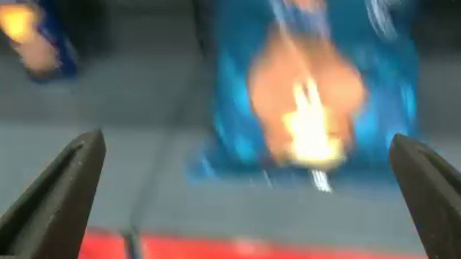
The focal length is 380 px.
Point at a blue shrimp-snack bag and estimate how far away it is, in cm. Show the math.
Pixel: (314, 5)
Edges: (216, 57), (417, 71)
Span in pixels = √((417 - 216)² + (71 - 57)²) = 201 px
Physical span ≈ 15.2 cm
Distance from the camera = focal length · physical span / span in pixels = 380 · 15.2 / 201 = 28.7 cm
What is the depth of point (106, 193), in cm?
32.9
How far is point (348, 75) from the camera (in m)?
0.271
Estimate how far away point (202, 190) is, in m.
0.322
